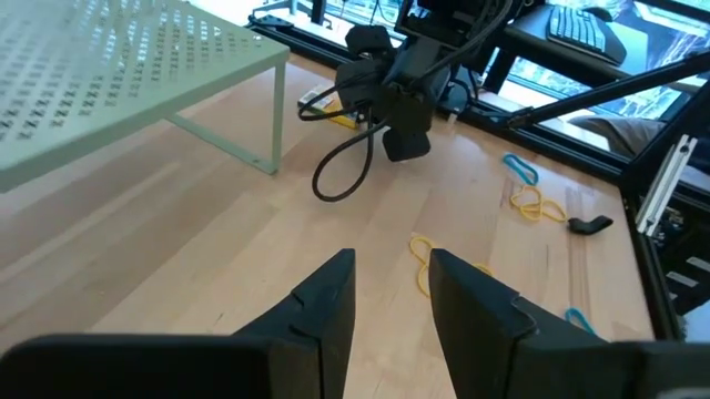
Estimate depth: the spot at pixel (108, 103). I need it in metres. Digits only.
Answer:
0.223
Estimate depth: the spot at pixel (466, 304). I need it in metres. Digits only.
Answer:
0.077
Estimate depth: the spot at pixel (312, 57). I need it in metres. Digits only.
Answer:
0.681
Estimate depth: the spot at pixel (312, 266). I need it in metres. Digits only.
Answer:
0.353
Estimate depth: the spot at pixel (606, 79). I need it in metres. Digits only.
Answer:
0.865
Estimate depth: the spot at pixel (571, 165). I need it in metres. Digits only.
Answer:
0.605
